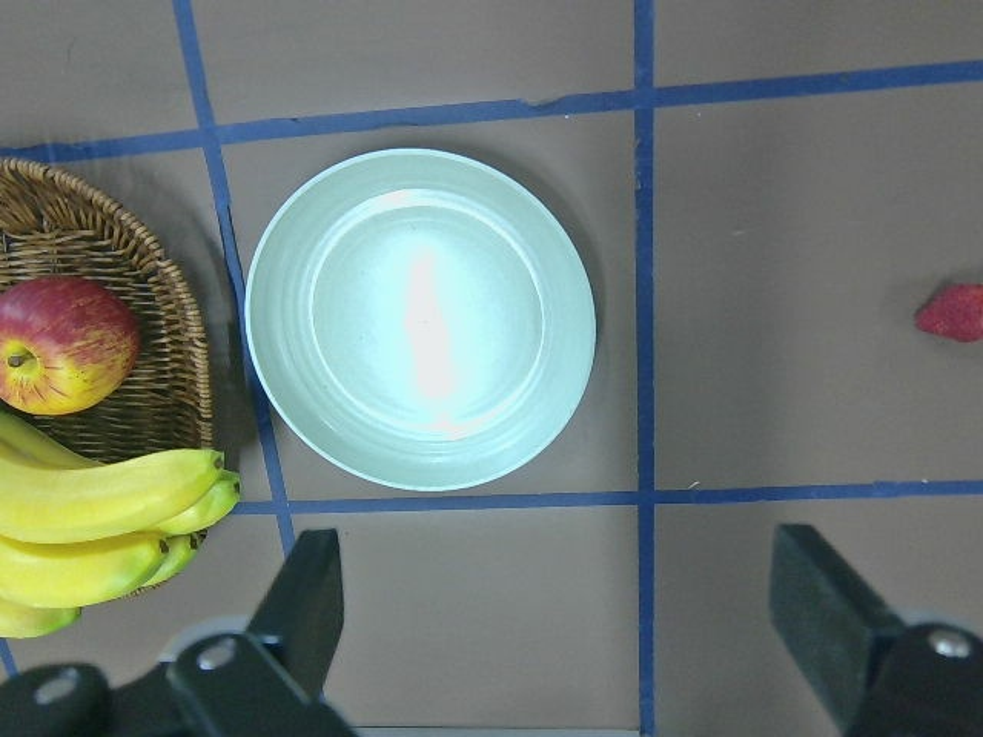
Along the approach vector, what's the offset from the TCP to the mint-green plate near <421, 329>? Roughly 26.2 cm ahead of the tips.
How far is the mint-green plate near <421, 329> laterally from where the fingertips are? 6.5 cm to the left, more or less.
